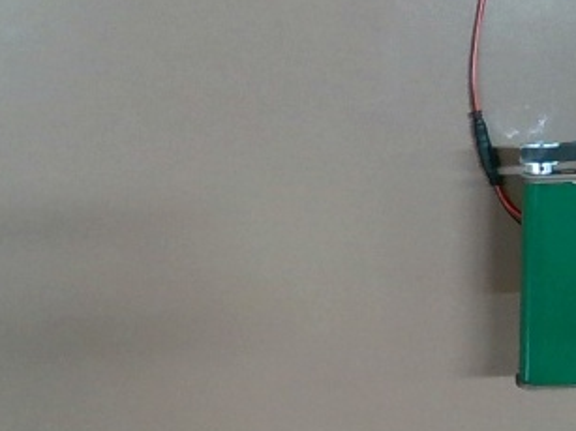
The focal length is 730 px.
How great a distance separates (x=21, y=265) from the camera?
58.8cm

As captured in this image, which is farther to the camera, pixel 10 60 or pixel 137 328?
pixel 137 328

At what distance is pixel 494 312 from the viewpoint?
58.7 cm

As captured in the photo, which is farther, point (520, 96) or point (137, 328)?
point (137, 328)

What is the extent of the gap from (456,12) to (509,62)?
0.055 meters

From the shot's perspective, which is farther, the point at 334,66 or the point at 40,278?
the point at 40,278

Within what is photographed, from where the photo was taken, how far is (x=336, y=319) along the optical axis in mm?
591

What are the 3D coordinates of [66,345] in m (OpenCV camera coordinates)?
(-0.184, 0.109, 0.601)

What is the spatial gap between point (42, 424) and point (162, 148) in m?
0.261

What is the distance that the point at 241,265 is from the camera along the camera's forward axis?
0.584m

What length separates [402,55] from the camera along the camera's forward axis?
55.0 centimetres

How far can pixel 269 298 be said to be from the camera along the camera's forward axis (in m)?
0.589

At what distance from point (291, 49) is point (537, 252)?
0.762ft

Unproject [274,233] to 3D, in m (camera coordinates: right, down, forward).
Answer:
(-0.011, 0.015, 0.579)

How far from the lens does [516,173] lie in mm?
564

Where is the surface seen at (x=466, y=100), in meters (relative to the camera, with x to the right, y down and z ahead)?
(0.135, -0.087, 0.555)

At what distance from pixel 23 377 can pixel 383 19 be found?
41.3 centimetres

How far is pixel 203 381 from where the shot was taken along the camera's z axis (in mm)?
604

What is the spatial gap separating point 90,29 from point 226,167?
0.145 m

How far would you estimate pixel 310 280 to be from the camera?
58.5 centimetres

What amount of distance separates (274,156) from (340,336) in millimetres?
157
